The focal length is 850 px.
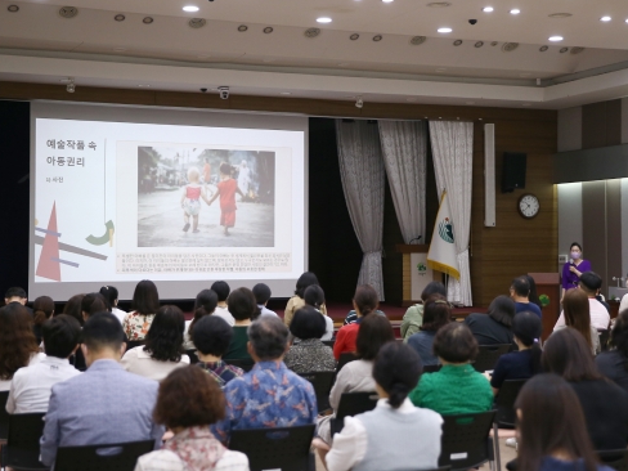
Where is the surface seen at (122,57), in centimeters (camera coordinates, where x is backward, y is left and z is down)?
(-1125, 252, -235)

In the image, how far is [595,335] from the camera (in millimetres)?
6039

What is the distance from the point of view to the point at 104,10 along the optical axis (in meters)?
10.1

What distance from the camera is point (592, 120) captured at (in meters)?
13.7

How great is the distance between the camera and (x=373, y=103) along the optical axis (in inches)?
523

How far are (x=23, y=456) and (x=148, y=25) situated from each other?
7.58 m

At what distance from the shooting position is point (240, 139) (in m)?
12.5

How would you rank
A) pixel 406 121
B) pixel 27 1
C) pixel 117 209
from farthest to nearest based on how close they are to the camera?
pixel 406 121, pixel 117 209, pixel 27 1

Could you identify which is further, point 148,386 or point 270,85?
point 270,85

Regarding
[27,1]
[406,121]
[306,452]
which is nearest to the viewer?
[306,452]

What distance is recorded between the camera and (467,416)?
3.74 metres

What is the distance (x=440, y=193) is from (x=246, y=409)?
10663 mm

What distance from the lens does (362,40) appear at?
37.7ft

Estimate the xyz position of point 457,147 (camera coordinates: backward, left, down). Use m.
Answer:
(-13.82, -2.33, -1.43)

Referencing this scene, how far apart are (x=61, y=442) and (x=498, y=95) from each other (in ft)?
36.0

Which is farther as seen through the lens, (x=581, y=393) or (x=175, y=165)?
(x=175, y=165)

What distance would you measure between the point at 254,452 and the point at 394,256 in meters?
11.7

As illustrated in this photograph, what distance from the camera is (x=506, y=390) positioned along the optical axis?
4513 millimetres

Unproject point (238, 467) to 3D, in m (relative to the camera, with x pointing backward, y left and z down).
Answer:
(-2.59, 0.23, 0.71)

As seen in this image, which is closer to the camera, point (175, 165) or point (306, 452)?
point (306, 452)

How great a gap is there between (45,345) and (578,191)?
11721 mm

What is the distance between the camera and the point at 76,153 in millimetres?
11564

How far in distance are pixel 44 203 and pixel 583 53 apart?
7.95m
